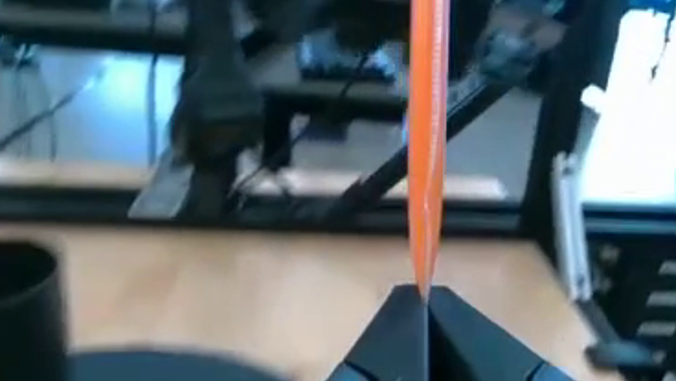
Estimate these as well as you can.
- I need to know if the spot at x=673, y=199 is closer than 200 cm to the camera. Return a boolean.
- true
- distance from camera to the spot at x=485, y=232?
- 65.3 cm
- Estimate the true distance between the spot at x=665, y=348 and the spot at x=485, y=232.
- 27.9 cm
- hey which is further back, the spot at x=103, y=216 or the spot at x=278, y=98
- the spot at x=278, y=98
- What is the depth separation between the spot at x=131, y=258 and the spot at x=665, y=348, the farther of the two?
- 10.8 cm
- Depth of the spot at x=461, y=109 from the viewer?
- 59.9 cm
